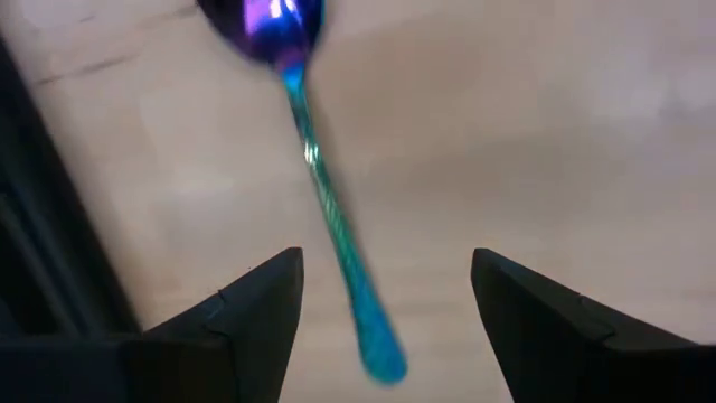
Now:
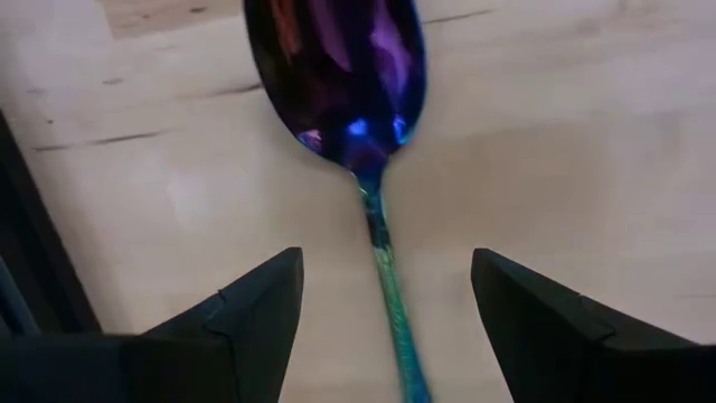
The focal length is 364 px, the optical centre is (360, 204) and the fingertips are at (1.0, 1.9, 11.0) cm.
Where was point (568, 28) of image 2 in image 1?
out of view
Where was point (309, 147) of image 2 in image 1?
[240, 49]
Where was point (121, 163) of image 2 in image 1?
[103, 90]
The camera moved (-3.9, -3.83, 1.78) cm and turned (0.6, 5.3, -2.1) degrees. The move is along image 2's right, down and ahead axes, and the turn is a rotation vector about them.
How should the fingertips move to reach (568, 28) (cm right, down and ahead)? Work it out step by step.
In image 1: out of view, so can't triangulate
Estimated depth ≈ 10.0 cm
Right of the camera = (x - centre x) * depth / focal length = (568 - 360) * 10.0 / 364 = 5.7 cm
Down from the camera = (y - centre y) * depth / focal length = (28 - 204) * 10.0 / 364 = -4.8 cm
Offset = (right, down, depth) - fingertips = (5.7, -4.8, 10.0) - (1.0, 1.9, 11.0) = (4.7, -6.7, -1.0) cm
If I closed now, would that point be between the fingertips? no
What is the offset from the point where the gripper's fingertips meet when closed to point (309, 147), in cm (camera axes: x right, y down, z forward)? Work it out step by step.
In image 1: (240, 49)
Lens distortion: small
Corrected for the turn = (240, 49) rotated by (-0.6, -5.3, 2.1) degrees = (208, 43)
Parallax in y = 43 - 147 = -104 px
Pixels from centre = 43 - 204 = -161 px
Depth = (focal length * move down - pixels from centre * move ahead) / parallax = (364 * (-3.83) - (-161) * 1.78) / (-104) = (-1394.12 - (-286.58)) / (-104) = -1107.54 / (-104) = 10.6 cm
Right of the camera = (x - centre x) * depth / focal length = (309 - 360) * 10.6 / 364 = -1.5 cm
Down from the camera = (y - centre y) * depth / focal length = (147 - 204) * 10.6 / 364 = -1.7 cm
Offset = (right, down, depth) - fingertips = (-1.5, -1.7, 10.6) - (1.0, 1.9, 11.0) = (-2.5, -3.6, -0.4) cm
If I closed now, would that point be between the fingertips? no
